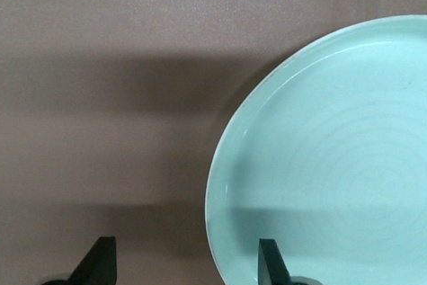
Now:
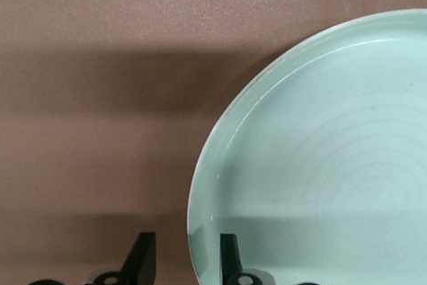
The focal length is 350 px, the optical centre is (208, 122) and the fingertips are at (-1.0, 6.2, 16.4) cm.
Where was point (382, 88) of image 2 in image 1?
[383, 86]
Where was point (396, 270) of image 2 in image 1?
[394, 254]
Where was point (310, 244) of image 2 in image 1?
[317, 231]
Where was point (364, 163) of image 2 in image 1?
[365, 154]
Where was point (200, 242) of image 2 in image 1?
[216, 230]
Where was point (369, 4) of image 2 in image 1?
[372, 10]
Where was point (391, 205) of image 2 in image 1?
[390, 193]
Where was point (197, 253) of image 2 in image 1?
[214, 241]
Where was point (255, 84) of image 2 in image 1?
[268, 81]
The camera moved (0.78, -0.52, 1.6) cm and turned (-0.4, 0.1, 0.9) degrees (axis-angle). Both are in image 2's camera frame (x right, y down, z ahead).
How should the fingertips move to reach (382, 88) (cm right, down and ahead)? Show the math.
Match in image 1: (383, 86)
Lens distortion: small
Without the rotation = (383, 86) rotated by (0.4, -0.1, -0.9) degrees = (382, 81)
Parallax in y = 81 - 88 = -7 px, too small to triangulate
Estimated depth ≈ 15.7 cm
Right of the camera = (x - centre x) * depth / focal length = (382 - 208) * 15.7 / 350 = 7.8 cm
Down from the camera = (y - centre y) * depth / focal length = (88 - 122) * 15.7 / 350 = -1.5 cm
Offset = (right, down, depth) - fingertips = (7.8, -1.5, 15.7) - (-1.0, 6.2, 16.4) = (8.8, -7.7, -0.7) cm
Between the fingers? no
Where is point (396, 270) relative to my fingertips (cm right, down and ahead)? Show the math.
Match in image 1: (394, 254)
Lens distortion: small
Without the rotation = (394, 254) rotated by (0.4, -0.1, -0.9) degrees = (395, 248)
Parallax in y = 248 - 270 = -22 px
Pixels from centre = 248 - 122 = 126 px
Depth = (focal length * move down - pixels from centre * move ahead) / parallax = (350 * (-0.52) - 126 * 1.6) / (-22) = (-182 - 201.6) / (-22) = -383.6 / (-22) = 17.4 cm
Right of the camera = (x - centre x) * depth / focal length = (396 - 208) * 17.4 / 350 = 9.3 cm
Down from the camera = (y - centre y) * depth / focal length = (270 - 122) * 17.4 / 350 = 7.4 cm
Offset = (right, down, depth) - fingertips = (9.3, 7.4, 17.4) - (-1.0, 6.2, 16.4) = (10.3, 1.2, 1.0) cm
Between the fingers? no
